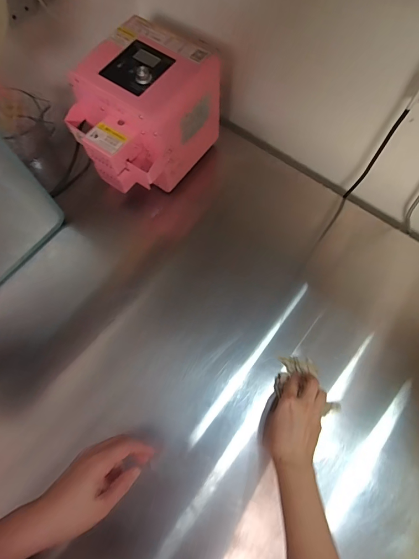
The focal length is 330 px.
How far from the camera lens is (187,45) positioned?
1.731ft

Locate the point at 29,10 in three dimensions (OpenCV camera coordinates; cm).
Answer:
(-29.0, -43.3, 52.6)

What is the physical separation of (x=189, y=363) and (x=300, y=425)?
1.268 m

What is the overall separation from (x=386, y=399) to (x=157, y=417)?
43.49 inches

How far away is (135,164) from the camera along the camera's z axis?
1.899 ft

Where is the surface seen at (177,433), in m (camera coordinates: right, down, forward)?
(-0.157, 0.742, 1.579)

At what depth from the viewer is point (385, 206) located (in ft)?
2.200

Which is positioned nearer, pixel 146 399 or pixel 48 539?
pixel 48 539

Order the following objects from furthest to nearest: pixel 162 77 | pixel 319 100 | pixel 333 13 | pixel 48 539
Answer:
pixel 319 100
pixel 333 13
pixel 162 77
pixel 48 539

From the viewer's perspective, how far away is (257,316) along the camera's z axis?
1.695m

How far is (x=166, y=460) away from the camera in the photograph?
5.026ft

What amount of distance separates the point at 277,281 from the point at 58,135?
1195mm

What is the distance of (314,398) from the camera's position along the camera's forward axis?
0.465 meters

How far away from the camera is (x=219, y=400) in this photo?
5.368 feet

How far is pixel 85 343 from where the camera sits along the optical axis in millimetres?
1097

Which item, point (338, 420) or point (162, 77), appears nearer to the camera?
point (162, 77)

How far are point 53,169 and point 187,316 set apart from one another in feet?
3.557

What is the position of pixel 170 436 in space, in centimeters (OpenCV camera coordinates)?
(-18.7, 75.6, 156.7)

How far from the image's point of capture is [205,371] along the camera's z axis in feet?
5.478

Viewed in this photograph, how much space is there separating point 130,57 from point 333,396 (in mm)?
1646

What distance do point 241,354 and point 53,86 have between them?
1380 millimetres

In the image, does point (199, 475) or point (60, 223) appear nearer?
point (60, 223)

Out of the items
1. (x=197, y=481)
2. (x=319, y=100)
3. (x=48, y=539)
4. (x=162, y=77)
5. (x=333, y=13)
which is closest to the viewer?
(x=48, y=539)
